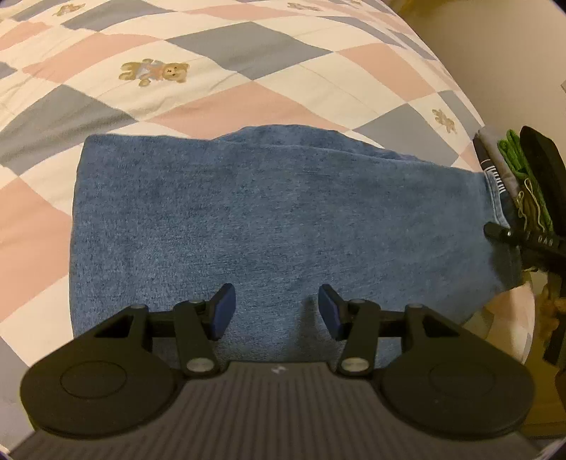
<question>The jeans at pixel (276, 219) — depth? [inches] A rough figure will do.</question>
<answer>Close to 7in.</answer>
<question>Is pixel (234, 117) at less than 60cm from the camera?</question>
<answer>yes</answer>
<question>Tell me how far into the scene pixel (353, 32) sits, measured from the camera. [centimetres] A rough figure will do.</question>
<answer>The camera is 36cm from pixel (353, 32).</answer>
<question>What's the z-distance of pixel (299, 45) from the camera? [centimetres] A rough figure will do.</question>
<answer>Somewhere near 32cm.</answer>
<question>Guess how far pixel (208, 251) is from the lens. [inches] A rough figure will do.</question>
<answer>Around 6in.</answer>
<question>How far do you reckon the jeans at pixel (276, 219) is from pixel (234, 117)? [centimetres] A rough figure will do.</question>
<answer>About 14cm, straight-line.</answer>
